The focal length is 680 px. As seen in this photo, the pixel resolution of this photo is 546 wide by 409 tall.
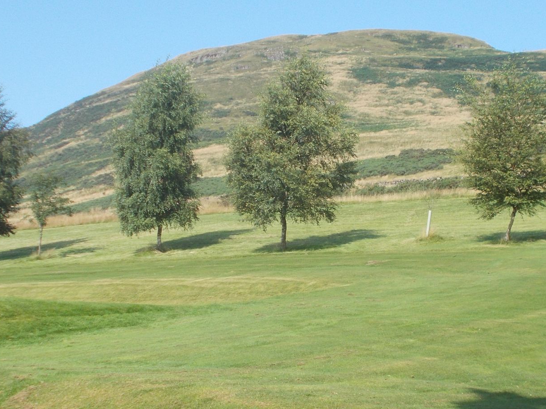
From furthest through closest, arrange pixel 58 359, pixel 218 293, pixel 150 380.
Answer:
pixel 218 293
pixel 58 359
pixel 150 380

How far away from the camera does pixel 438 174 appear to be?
6501cm

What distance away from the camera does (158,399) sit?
8423 mm

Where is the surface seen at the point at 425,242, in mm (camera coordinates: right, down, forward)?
(7716, 1912, 33890)

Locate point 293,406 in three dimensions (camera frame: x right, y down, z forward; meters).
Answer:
(0.23, 2.28, 7.67)

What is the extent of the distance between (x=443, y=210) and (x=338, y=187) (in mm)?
9594

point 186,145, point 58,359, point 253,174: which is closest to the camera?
point 58,359

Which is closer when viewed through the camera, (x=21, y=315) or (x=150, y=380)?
(x=150, y=380)

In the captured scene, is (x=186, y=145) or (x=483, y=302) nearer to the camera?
(x=483, y=302)

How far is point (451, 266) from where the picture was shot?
25151 mm

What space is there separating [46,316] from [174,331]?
170 inches

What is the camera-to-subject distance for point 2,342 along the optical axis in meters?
16.1

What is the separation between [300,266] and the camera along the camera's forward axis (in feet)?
95.7

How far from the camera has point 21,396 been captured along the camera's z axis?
9.36 m

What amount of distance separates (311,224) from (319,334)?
34.8 m

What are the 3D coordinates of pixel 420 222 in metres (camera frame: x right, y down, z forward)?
(9.03, 1.09, 41.24)

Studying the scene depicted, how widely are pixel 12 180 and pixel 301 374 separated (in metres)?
45.6

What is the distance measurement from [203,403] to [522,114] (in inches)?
1026

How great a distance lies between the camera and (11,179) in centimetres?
5049

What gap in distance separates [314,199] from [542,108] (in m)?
12.8

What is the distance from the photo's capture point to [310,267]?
28448 mm

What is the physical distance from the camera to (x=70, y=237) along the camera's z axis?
2124 inches
